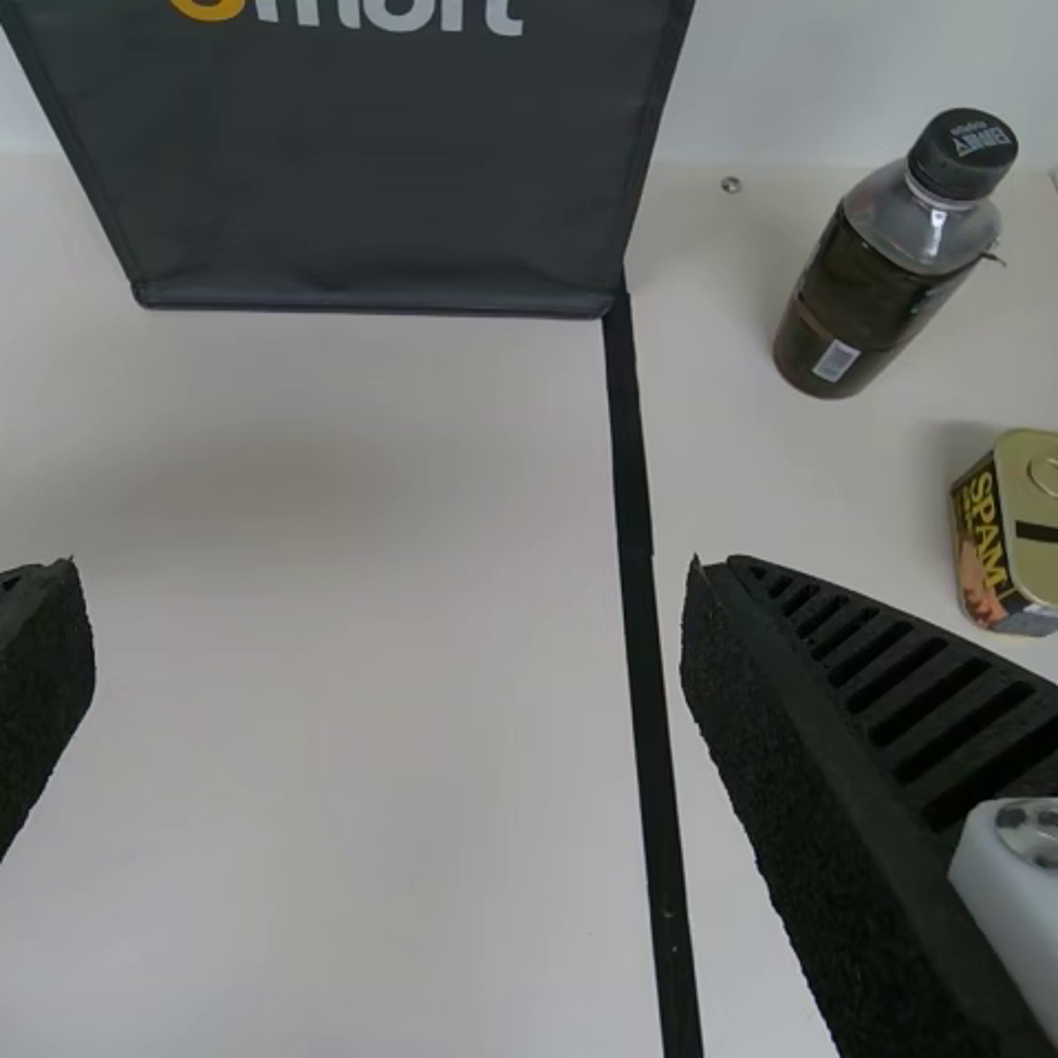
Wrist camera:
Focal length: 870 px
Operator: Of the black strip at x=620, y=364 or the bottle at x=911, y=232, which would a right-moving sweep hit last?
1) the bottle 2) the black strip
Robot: 1
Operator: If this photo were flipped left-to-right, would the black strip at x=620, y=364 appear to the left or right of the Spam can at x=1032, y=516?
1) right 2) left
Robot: 1
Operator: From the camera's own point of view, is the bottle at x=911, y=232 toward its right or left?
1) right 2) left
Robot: 1
